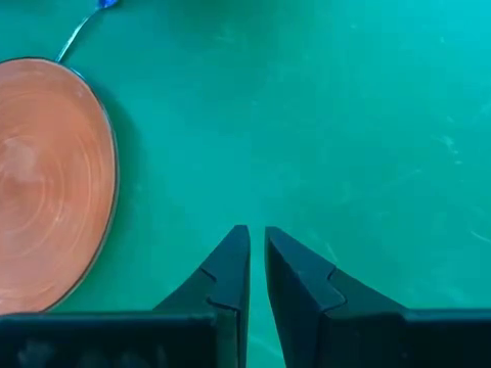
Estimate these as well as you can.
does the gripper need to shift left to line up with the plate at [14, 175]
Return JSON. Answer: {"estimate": true}
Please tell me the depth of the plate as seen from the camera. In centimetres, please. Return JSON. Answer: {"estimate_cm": 34.4}
